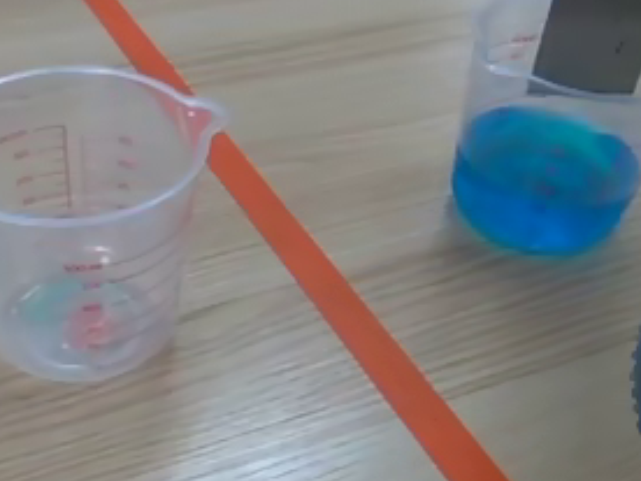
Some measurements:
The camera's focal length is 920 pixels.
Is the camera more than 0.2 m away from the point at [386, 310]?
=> Yes.
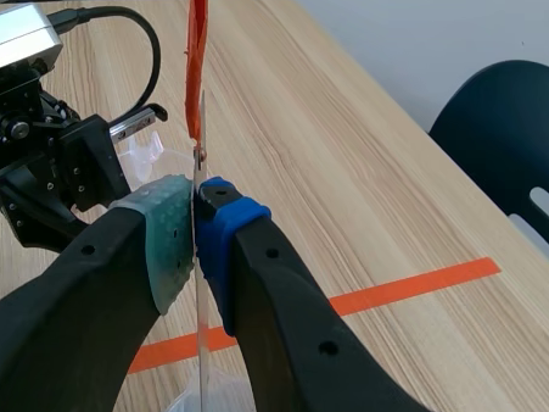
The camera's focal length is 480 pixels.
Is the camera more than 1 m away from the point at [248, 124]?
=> No.
